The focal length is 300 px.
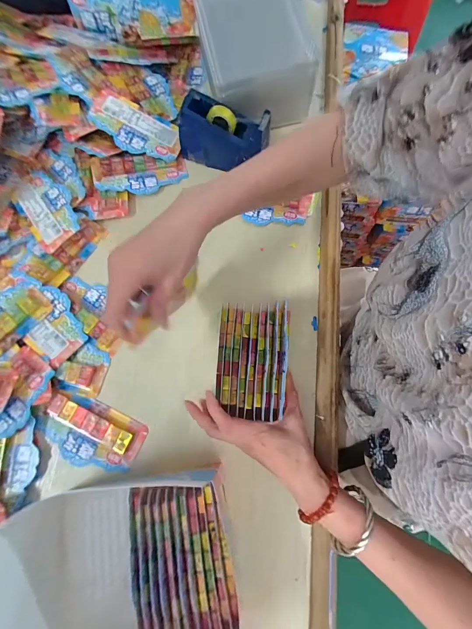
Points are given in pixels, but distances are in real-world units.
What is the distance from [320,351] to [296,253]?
15.4cm

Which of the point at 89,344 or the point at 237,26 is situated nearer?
the point at 89,344

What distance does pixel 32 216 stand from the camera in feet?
1.49

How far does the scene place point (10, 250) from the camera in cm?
44.9

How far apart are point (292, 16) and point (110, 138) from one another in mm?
422

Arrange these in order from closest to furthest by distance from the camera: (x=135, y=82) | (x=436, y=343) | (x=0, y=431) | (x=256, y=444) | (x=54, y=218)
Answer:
(x=436, y=343) < (x=256, y=444) < (x=0, y=431) < (x=54, y=218) < (x=135, y=82)

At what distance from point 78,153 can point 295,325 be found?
443 millimetres

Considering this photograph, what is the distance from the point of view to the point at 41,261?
0.44 m

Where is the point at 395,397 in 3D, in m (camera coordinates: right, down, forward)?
(0.137, 0.072, 0.257)

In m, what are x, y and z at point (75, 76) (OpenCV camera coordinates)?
(-0.262, -0.389, 0.488)

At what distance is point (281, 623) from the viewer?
1.076ft

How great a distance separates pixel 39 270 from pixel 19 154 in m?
0.22

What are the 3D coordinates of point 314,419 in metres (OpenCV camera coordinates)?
(0.098, 0.131, 0.373)

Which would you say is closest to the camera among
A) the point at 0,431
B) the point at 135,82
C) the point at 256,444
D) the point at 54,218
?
the point at 256,444

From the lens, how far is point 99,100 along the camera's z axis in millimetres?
472

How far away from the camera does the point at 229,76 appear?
0.63m

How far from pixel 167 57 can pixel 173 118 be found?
0.14 m

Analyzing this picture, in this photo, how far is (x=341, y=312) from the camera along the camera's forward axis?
0.48m

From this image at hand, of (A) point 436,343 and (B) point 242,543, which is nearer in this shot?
(A) point 436,343

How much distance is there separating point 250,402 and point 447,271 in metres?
0.24

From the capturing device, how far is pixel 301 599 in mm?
335

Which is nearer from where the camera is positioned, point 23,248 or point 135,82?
point 23,248

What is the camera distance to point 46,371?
0.40m
